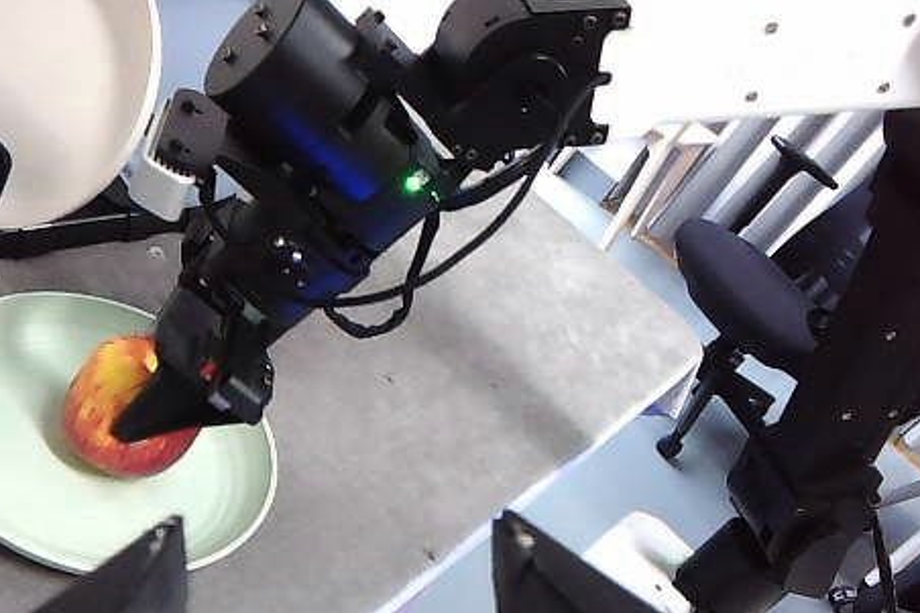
What's the remaining forward stroke to the apple?
Answer:
Looking down the gripper's axis, the fingertips are behind the apple by 30.7 centimetres.
Is the target, the apple, left or right of where the fingers are?
Answer:
Horizontally, the apple is offset from the gripper to the left.
